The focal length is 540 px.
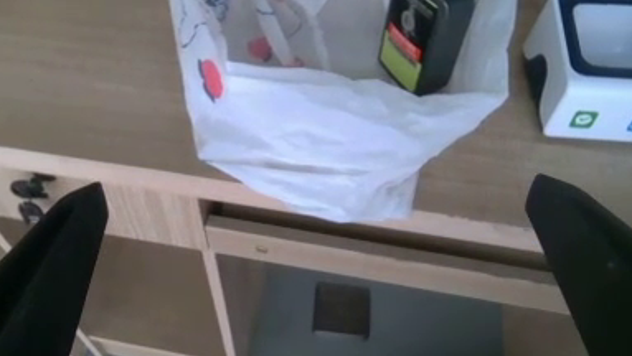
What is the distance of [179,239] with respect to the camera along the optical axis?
0.545 m

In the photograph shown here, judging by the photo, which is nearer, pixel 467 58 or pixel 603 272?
pixel 603 272

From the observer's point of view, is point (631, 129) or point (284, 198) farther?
point (631, 129)

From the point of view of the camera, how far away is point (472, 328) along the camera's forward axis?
1.126 metres

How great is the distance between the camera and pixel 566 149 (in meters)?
0.475

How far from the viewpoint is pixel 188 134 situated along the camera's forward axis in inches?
17.75

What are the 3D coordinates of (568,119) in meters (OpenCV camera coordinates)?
(0.201, -0.045, 0.460)

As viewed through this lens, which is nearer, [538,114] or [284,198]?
[284,198]

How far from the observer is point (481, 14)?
0.481 metres

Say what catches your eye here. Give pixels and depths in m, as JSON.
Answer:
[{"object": "bag", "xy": [312, 79], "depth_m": 0.360}]

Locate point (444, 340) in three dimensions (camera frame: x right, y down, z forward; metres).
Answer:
(0.258, 0.333, 1.105)

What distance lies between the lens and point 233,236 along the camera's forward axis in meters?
0.521

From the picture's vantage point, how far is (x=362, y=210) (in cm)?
38.6

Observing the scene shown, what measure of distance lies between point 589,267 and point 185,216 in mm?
433

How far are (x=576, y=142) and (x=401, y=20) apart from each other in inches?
7.08

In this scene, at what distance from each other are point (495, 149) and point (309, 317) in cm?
73.0

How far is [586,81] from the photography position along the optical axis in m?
0.442

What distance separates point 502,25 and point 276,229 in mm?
260
